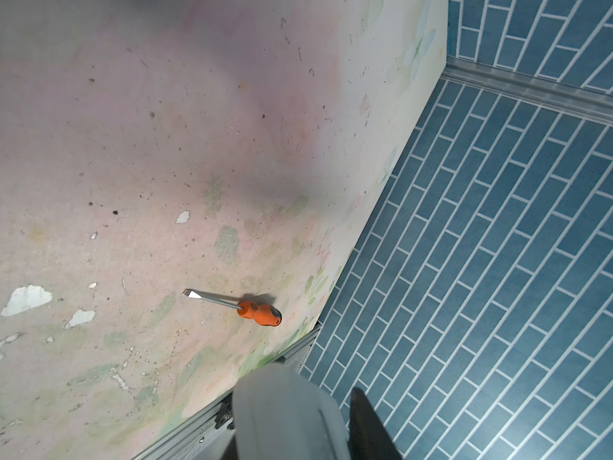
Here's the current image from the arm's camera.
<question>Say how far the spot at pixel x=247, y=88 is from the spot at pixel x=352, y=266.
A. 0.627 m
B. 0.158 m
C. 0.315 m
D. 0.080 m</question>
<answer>A.</answer>
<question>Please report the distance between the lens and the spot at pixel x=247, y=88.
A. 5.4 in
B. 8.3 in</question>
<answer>B.</answer>
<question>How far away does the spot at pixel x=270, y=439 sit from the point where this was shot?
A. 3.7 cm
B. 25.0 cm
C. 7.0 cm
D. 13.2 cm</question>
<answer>C.</answer>
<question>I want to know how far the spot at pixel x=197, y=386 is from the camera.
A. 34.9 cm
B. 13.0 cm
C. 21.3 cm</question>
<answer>A.</answer>
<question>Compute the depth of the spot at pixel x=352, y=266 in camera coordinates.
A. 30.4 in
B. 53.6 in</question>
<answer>A.</answer>
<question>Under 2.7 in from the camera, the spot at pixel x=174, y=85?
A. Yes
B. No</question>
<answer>B.</answer>
